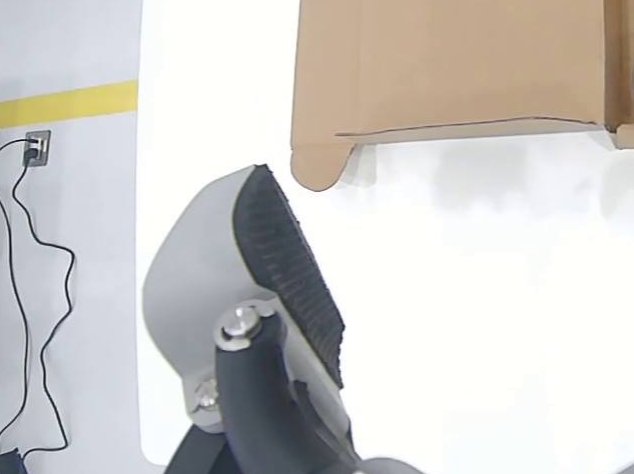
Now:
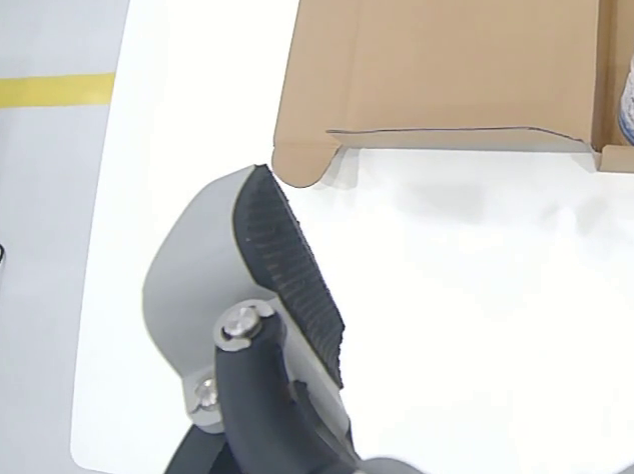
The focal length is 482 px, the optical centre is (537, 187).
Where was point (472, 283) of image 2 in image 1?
[497, 272]
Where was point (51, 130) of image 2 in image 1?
[101, 138]
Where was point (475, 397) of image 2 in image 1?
[509, 384]
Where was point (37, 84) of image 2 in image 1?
[82, 95]
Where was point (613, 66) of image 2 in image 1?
[626, 35]
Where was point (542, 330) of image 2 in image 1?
[571, 315]
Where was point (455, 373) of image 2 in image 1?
[488, 361]
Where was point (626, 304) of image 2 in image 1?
out of view
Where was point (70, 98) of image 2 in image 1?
[115, 106]
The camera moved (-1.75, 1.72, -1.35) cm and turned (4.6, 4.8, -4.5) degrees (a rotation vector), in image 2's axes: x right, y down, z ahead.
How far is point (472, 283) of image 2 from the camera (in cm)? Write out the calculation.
In image 1: (497, 272)
Lens distortion: small
Without the rotation = (497, 272) rotated by (-4.6, -4.8, 4.5) degrees = (447, 309)
Disparity in y = 309 - 283 = 26 px
Pixels from centre = 309 - 187 = 122 px
Depth = (focal length * move down - pixels from centre * move ahead) / disparity = (482 * 1.72 - 122 * (-1.35)) / 26 = (829.04 - (-164.7)) / 26 = 993.74 / 26 = 38.2 cm
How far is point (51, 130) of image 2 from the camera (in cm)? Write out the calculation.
In image 1: (101, 138)
Lens distortion: too large to triangulate
Depth by eye ~ 130.4 cm
